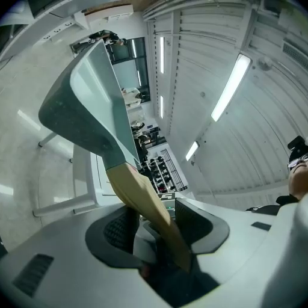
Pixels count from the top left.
[INFO] pixel (236, 180) camera distance (metres): 1.74
[INFO] pixel (205, 180) distance from viewpoint (metres): 3.20
[INFO] pixel (177, 156) vs pixel (215, 180) farther: pixel (177, 156)
[INFO] pixel (150, 122) distance from lens (metres): 5.35
[INFO] est. distance pixel (150, 122) to pixel (205, 180) (metres): 4.32
[INFO] closer to camera (pixel (167, 86) vs pixel (220, 197)): pixel (220, 197)
